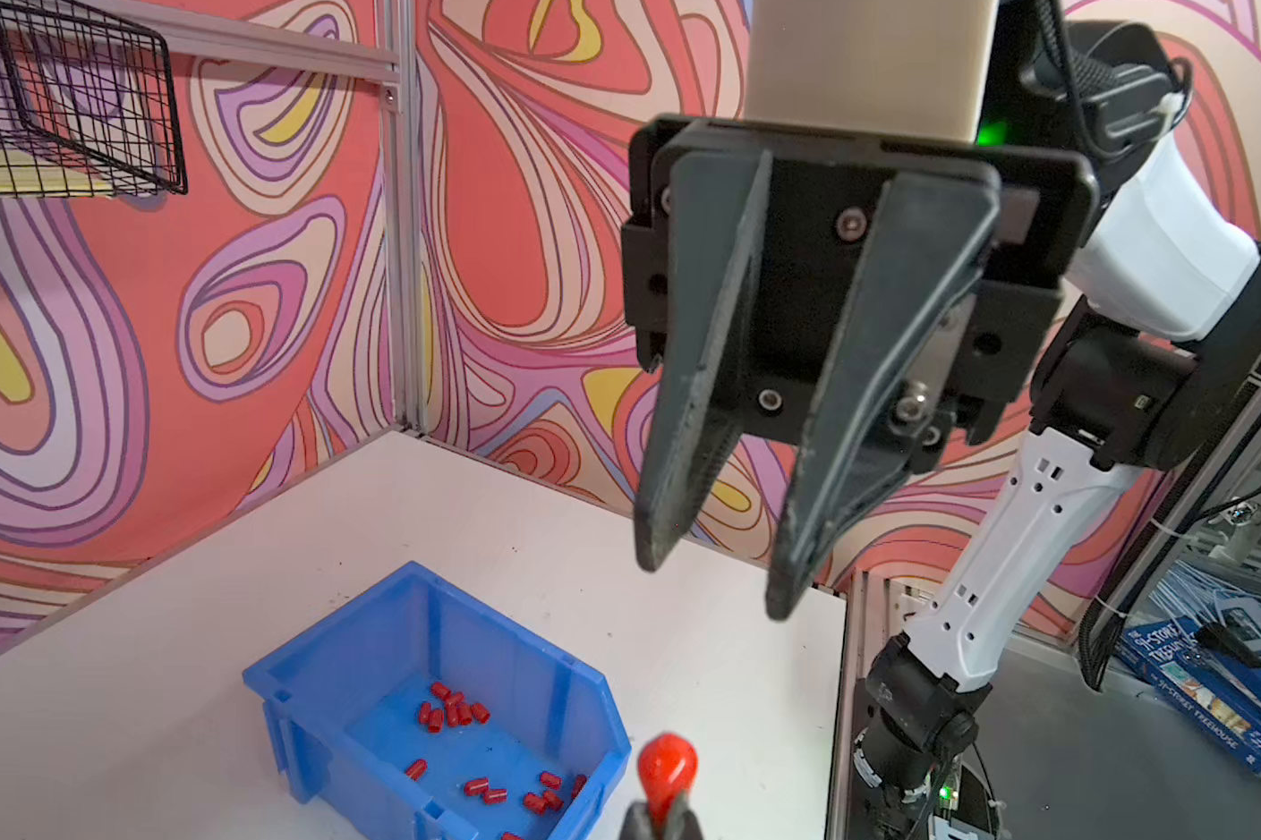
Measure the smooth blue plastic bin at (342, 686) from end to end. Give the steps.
Real size ≈ 25.6 cm
Edge pixels: (281, 647), (586, 835)
Apparent size = √((586 - 281)² + (835 - 647)²) = 358 px
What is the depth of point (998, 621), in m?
0.456
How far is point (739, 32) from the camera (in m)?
0.620
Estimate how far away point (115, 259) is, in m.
0.552
